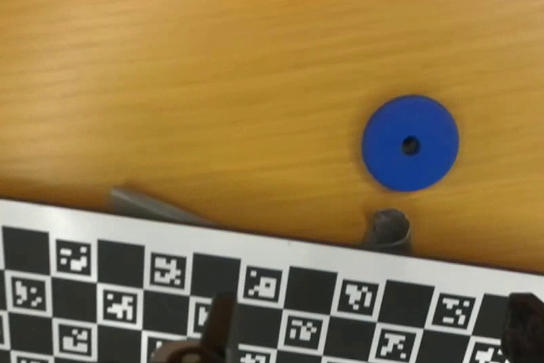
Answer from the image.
Operator: What's the actual width across the blue disc at [385, 135] (metres)? Round it. Digits only.
Robot: 0.04
